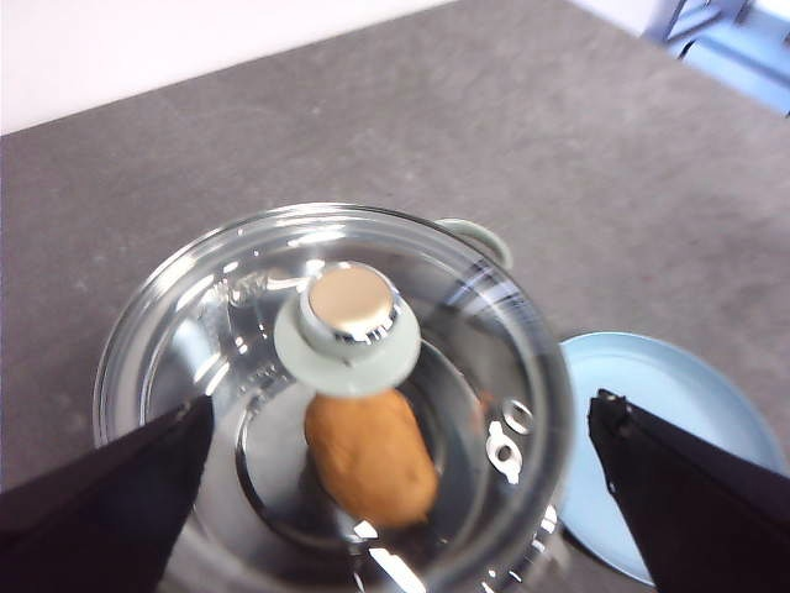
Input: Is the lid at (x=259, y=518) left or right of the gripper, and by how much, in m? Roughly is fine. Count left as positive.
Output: +0.09
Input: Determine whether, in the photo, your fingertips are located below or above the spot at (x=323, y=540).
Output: above
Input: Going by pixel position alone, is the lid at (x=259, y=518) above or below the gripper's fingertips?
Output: below
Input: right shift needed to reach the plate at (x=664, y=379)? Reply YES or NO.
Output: YES
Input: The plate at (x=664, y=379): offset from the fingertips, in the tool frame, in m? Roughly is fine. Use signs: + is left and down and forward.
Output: (-0.22, +0.16, +0.31)
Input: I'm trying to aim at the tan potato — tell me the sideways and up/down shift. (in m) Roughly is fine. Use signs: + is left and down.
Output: (+0.02, +0.12)
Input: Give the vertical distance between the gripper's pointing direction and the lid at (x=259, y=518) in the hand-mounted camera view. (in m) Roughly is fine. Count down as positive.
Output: +0.18
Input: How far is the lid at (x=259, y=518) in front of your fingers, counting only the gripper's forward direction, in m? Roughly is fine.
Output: 0.16
